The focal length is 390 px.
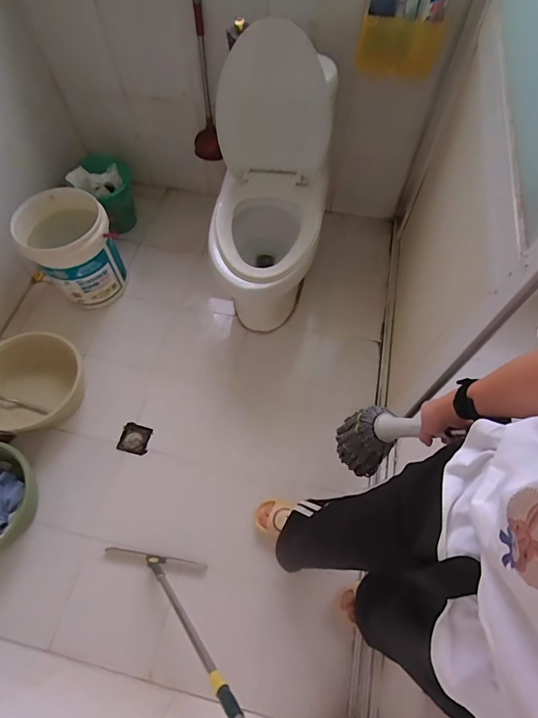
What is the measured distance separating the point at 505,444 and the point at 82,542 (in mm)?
1286

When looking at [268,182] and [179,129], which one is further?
[179,129]

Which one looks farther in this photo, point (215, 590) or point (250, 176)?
point (250, 176)

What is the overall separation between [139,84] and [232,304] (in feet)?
2.999

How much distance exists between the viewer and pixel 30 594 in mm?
1163

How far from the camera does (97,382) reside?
148.9cm

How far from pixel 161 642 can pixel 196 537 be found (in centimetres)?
28.4

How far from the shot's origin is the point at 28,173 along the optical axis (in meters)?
1.825

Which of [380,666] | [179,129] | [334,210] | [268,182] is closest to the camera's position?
[380,666]

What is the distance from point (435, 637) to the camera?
366 mm

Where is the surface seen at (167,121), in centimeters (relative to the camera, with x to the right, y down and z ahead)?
(-42.4, -98.8, 160.9)

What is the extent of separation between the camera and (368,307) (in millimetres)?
1567

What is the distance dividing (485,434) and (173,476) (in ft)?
3.661

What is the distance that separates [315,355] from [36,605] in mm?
1289

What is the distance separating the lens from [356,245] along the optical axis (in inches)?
61.95

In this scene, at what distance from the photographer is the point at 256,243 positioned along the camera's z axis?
1477mm

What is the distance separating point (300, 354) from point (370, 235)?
571 millimetres

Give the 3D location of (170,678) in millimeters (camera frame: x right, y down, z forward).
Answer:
(-276, 890, 1076)

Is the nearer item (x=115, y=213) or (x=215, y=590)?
(x=215, y=590)

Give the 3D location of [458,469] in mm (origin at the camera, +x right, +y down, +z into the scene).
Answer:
(211, 122, 429)

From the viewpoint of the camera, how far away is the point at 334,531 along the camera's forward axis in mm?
972

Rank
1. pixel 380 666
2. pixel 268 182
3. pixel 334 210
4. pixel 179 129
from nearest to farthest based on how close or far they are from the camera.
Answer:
pixel 380 666 < pixel 268 182 < pixel 179 129 < pixel 334 210

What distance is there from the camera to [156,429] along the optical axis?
1.397 metres
